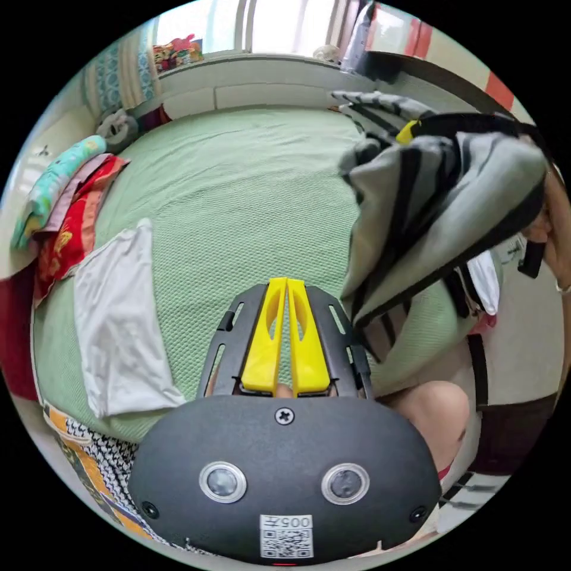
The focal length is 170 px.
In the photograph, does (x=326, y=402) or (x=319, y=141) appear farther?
(x=319, y=141)

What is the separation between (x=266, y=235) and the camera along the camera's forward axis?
0.975 feet

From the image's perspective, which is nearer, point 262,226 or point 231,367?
point 231,367

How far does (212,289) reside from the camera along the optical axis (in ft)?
0.835

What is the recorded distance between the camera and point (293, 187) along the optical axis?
13.94 inches

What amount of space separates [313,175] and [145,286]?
45.9 centimetres

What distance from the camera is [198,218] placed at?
0.302 meters

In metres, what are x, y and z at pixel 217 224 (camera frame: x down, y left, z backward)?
(-0.128, 0.135, -0.299)

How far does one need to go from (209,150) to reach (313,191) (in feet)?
1.367

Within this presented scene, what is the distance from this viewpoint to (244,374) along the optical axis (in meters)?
0.064

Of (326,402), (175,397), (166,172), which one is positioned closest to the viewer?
(326,402)

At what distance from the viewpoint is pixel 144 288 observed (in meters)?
0.225

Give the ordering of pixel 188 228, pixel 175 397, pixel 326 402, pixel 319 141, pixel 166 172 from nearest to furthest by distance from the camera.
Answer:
pixel 326 402 → pixel 175 397 → pixel 188 228 → pixel 166 172 → pixel 319 141

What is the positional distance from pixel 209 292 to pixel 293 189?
0.294 m

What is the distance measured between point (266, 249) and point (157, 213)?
0.966 ft

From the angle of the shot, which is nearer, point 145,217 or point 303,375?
point 303,375

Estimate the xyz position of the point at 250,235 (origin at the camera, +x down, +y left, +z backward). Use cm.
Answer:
(-9.9, 6.7, -29.4)

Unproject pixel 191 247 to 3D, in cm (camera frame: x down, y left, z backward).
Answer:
(-7.9, 17.6, -27.6)

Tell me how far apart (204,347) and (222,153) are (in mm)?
555

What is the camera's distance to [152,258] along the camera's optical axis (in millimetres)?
261

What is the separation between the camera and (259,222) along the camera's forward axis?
0.307 m

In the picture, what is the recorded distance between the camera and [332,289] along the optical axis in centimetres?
26.9

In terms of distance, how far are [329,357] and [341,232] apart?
0.964ft
